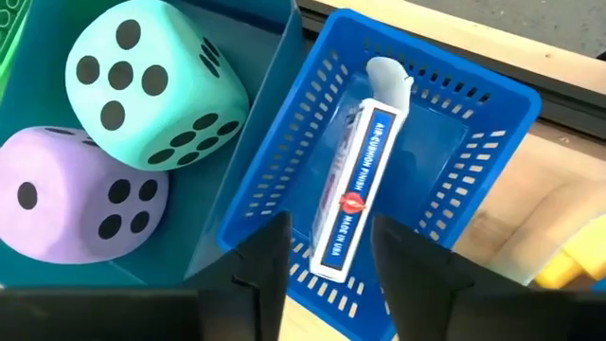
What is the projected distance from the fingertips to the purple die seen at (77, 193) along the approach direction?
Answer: 6.7 cm
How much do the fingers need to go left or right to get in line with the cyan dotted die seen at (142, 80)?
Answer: left: 9.8 cm
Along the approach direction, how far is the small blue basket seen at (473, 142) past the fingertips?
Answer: 7.9 cm
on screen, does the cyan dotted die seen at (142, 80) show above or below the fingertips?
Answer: above
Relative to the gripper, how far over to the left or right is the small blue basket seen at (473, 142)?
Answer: right: 9.0 cm
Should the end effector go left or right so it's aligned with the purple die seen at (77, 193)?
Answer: left
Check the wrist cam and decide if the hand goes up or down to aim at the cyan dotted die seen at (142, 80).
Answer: up
